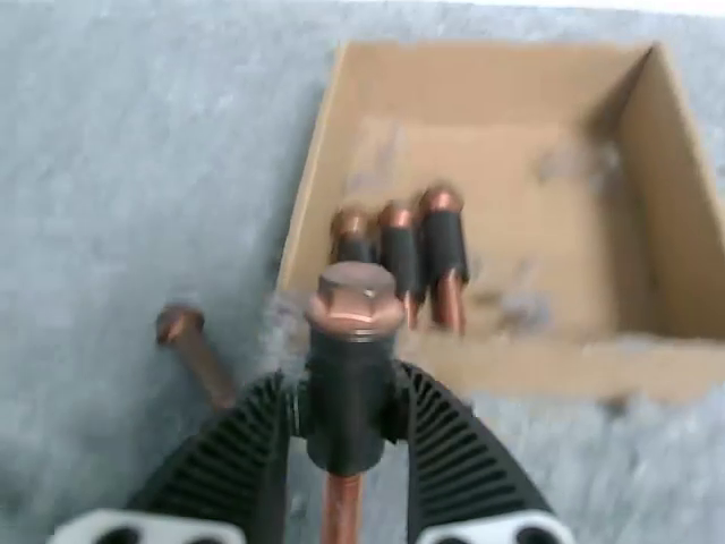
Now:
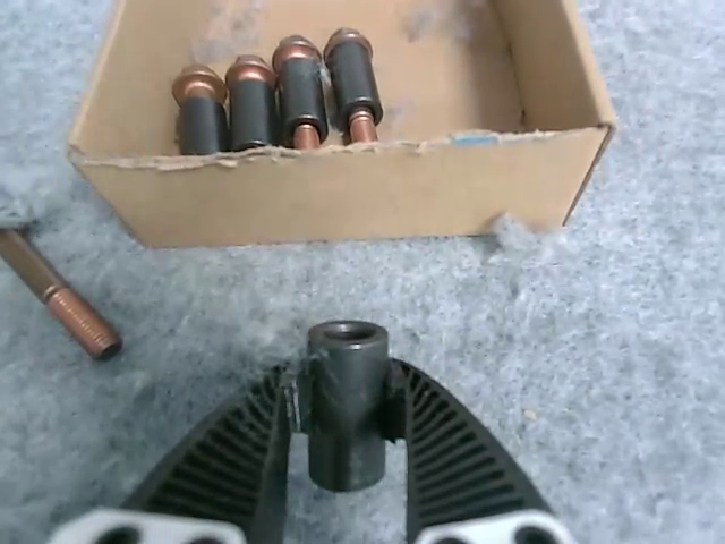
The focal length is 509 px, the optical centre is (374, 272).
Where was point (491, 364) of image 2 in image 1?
[610, 535]
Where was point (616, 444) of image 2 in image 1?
out of view
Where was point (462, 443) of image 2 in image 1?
on the gripper
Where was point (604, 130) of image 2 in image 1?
out of view
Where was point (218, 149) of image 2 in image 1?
hidden
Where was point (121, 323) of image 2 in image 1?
hidden
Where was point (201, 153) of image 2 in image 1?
hidden
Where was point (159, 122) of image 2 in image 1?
[323, 261]
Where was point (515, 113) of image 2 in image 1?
[643, 276]
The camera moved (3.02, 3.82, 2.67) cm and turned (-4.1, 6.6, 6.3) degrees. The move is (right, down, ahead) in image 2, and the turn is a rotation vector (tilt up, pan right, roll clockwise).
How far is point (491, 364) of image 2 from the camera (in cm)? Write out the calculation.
Match in image 1: (610, 535)
Lens distortion: small
With the camera's turn undone = (610, 535) rotated by (4.1, -6.6, -6.3) degrees = (559, 458)
Disparity in y = 458 − 364 = 94 px
Pixels from centre = 458 − 272 = 186 px
Depth = (focal length × move down − pixels from centre × move ahead) ÷ disparity = (509 × 3.82 − 186 × 2.67) ÷ 94 = (1944.38 − 496.62) ÷ 94 = 1447.76 ÷ 94 = 15.4 cm
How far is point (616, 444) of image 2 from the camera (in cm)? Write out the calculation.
Match in image 1: out of view, so can't triangulate
Estimated depth ≈ 14.2 cm
